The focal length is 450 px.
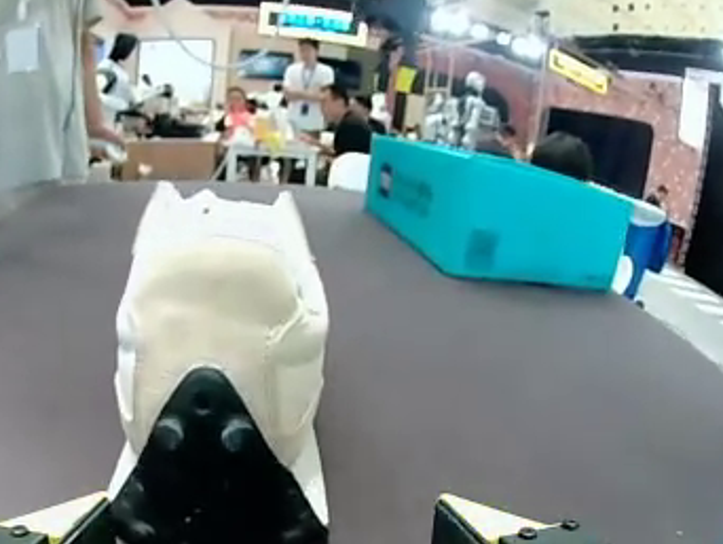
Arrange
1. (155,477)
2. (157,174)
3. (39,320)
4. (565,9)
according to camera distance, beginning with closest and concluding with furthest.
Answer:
(155,477) < (39,320) < (157,174) < (565,9)

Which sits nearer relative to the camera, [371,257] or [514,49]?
[371,257]

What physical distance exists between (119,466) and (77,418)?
59 mm

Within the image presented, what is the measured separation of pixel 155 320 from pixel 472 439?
0.635 feet

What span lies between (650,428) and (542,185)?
0.32 metres

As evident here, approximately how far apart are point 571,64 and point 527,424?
21.392 feet

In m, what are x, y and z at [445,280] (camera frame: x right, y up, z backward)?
(0.096, -0.008, -0.505)

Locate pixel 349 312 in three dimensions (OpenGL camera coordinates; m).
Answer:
(-0.010, -0.034, -0.381)

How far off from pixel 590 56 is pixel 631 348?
6.53 metres

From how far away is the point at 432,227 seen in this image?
56.5 centimetres

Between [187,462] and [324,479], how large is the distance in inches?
3.73

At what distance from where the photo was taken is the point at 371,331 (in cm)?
35.3

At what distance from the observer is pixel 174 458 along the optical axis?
0.375 ft

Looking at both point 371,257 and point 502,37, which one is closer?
point 371,257

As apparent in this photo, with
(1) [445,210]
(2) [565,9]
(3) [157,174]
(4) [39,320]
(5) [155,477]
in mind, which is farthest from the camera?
(2) [565,9]

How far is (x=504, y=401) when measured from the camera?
0.936 ft

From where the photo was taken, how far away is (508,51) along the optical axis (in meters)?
5.28

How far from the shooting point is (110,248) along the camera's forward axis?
0.46m

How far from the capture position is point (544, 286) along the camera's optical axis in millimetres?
557

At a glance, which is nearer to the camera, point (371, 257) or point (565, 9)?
point (371, 257)

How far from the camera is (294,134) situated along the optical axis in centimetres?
328.0

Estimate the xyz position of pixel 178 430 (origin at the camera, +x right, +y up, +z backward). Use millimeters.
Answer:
(-51, -45, -113)

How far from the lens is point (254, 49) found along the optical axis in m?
6.06
